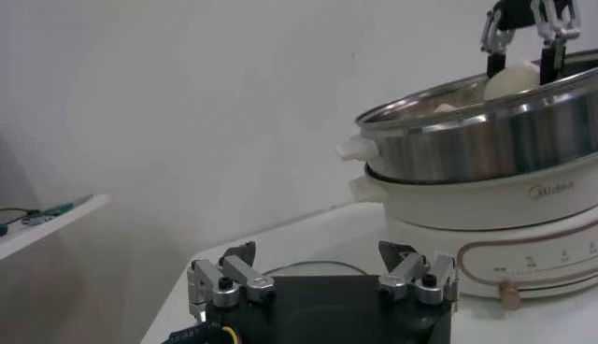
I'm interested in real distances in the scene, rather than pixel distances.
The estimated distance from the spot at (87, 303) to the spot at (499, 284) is 89.7cm.
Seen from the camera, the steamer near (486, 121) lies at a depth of 26.9cm.
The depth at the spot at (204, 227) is 74.0cm.
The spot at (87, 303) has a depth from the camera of 76.6cm.
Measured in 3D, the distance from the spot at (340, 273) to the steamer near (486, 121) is 30.4cm.
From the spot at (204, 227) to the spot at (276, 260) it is 25.0cm.
